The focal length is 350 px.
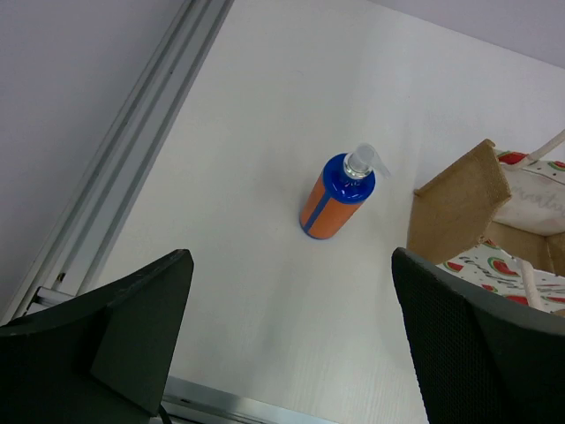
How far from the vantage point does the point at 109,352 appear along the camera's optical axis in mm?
84

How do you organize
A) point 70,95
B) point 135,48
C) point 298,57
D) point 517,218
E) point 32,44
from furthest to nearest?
1. point 298,57
2. point 135,48
3. point 517,218
4. point 70,95
5. point 32,44

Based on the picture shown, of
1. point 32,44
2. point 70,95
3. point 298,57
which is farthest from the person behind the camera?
point 298,57

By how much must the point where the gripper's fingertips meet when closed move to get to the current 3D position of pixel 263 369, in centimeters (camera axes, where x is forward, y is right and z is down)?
(24.7, -2.8, 16.2)

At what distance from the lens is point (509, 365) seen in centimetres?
6.8

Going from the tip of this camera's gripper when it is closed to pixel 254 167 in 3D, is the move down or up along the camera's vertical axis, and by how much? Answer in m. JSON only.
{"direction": "up", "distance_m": 0.083}

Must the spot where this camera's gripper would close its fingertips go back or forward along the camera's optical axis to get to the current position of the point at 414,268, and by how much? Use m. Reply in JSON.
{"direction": "back", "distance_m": 0.026}

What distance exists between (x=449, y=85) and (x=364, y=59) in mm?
160

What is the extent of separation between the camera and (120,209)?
450mm

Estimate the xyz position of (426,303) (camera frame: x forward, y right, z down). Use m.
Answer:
(0.111, 0.045, 0.029)

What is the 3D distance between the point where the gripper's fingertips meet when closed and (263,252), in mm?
301

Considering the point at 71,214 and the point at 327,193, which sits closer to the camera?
the point at 327,193

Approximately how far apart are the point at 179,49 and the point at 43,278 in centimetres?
40.3

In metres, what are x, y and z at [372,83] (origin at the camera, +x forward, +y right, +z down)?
(0.580, 0.145, -0.218)

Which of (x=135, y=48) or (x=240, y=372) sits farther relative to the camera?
(x=135, y=48)

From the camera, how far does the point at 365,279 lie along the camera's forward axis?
1.493 ft

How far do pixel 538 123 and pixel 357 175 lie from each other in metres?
0.493

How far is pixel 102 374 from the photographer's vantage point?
0.081 meters

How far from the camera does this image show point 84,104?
1.457ft

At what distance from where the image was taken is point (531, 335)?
0.062 metres

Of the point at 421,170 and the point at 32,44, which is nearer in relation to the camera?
the point at 32,44

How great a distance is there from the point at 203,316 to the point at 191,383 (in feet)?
0.238

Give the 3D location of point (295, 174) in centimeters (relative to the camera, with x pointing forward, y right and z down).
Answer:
(49.5, 1.2, -5.5)

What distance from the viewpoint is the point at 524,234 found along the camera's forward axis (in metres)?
0.511

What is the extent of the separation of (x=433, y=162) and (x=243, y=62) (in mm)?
343

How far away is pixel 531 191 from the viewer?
42.8cm

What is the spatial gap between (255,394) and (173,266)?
0.318 metres
